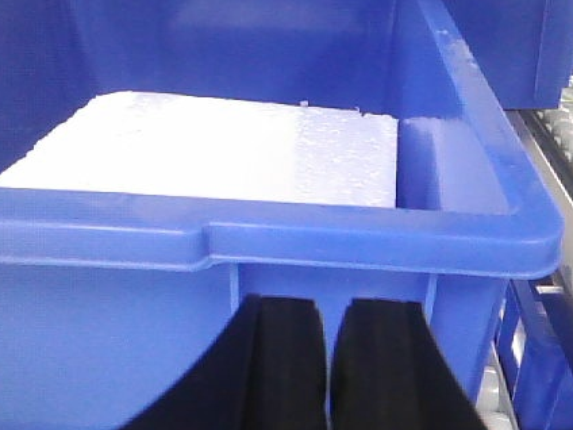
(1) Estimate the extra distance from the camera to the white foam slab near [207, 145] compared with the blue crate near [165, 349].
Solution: The gap is 8.6 inches.
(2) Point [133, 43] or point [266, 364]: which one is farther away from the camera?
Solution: Point [133, 43] is further away.
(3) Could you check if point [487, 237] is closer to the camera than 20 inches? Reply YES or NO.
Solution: YES.
